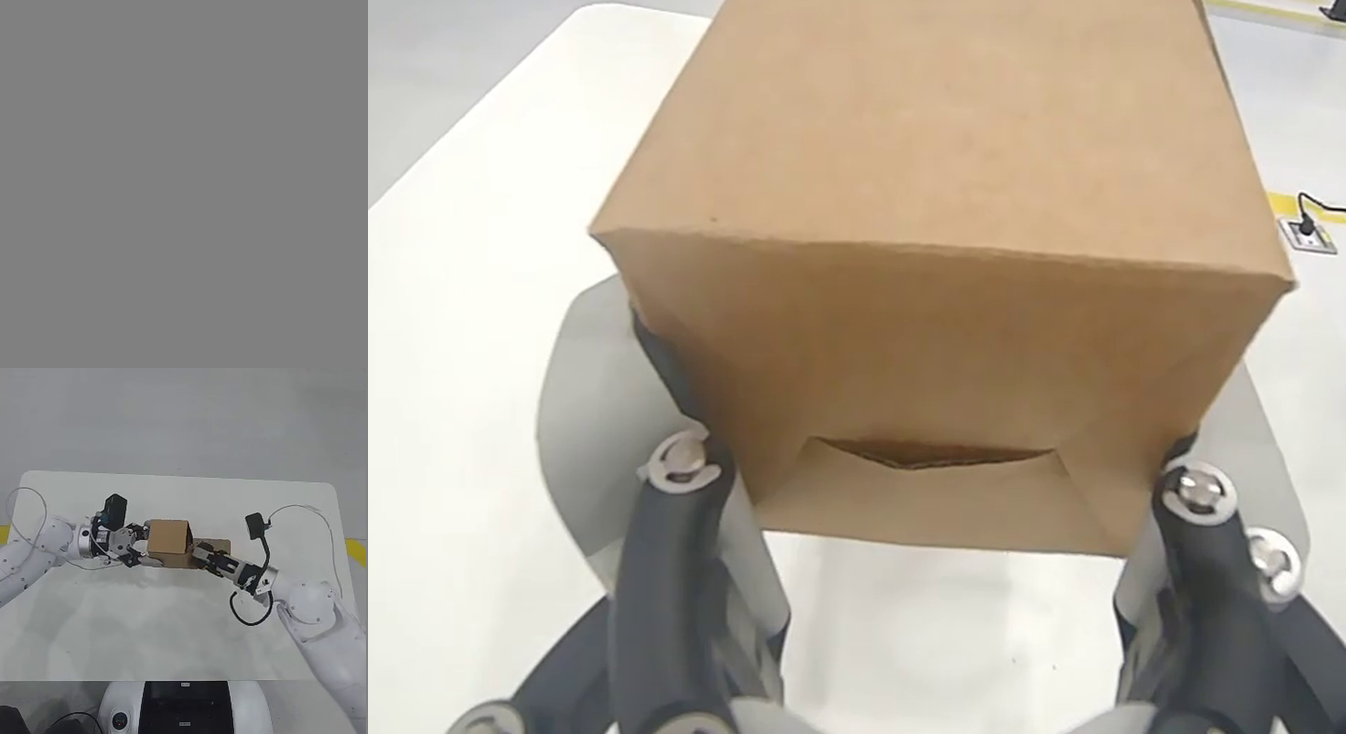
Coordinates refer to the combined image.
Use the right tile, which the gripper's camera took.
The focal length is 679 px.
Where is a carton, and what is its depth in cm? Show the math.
Pixel: (942, 228)
Opposite edges: (595, 217), (1293, 278)
Apparent size = √((1293 − 595)² + (278 − 217)²) = 701 px
Physical size ≈ 8.0 cm
Depth = focal length × physical size / apparent size = 679 × 8.0 / 701 = 7.7 cm
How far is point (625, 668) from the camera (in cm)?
6.8
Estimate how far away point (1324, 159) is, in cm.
198.8
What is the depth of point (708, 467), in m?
0.088
